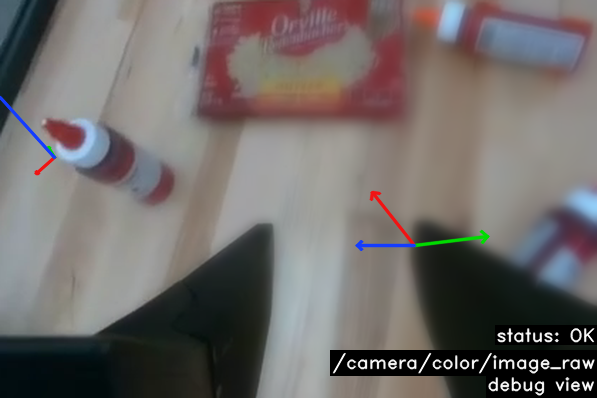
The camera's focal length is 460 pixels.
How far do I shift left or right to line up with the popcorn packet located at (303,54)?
Left: 0.013 m.
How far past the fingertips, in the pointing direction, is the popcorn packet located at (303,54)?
Approx. 0.264 m.
